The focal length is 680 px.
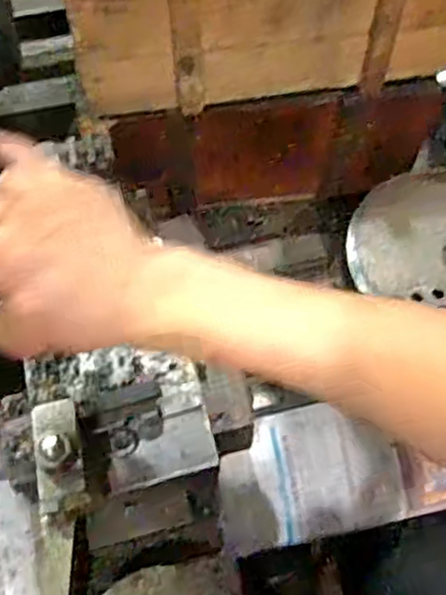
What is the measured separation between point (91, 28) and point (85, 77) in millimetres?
57

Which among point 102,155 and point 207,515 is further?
point 102,155

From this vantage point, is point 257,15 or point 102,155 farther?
point 102,155

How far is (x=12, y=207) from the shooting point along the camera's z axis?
13.19 inches

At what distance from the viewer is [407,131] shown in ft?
2.272

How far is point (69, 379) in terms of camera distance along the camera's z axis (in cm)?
46.4

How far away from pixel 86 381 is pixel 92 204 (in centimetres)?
16.2

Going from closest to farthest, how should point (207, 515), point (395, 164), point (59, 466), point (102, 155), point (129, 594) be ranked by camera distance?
point (59, 466), point (129, 594), point (207, 515), point (102, 155), point (395, 164)

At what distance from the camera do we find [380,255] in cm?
57.9

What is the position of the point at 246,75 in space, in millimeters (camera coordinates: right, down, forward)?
(21, -197, 589)

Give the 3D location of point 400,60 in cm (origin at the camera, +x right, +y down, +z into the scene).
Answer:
(16.0, -21.3, 60.0)

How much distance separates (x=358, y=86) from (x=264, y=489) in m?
0.374

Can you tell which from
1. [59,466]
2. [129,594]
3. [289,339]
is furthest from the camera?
[129,594]

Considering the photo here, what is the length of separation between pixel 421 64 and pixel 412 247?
171mm

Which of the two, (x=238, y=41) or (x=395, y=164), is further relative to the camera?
(x=395, y=164)

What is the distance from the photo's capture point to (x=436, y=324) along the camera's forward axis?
0.317m

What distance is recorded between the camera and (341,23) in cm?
55.9

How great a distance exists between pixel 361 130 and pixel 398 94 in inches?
1.93

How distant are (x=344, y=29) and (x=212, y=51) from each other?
11.5cm

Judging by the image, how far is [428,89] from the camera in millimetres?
675

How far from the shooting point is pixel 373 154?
2.286 ft

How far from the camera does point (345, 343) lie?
0.313m

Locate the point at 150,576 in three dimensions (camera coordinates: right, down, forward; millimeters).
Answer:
(-44, 169, 430)
